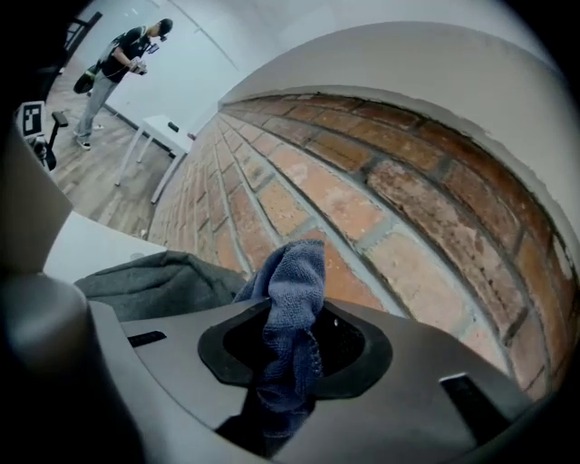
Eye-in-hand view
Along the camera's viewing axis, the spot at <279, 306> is 7.8 centimeters out.
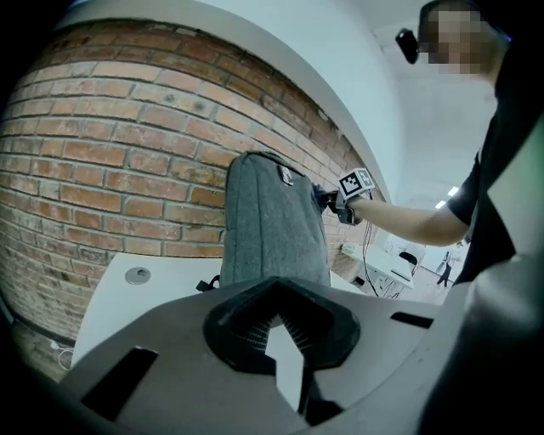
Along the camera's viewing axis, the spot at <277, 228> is 23.0 centimeters out.
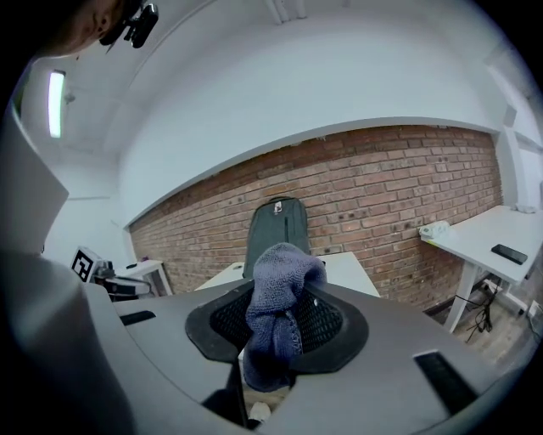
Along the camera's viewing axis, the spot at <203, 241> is 99.1 centimeters out.
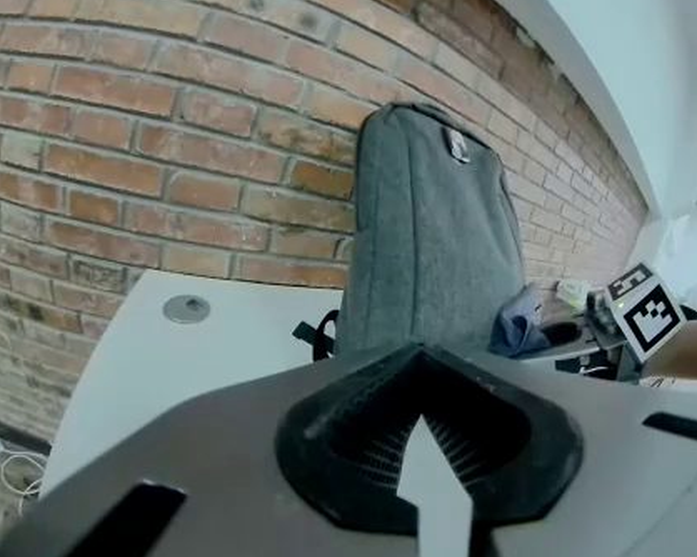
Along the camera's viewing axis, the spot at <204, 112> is 30.4 centimeters out.
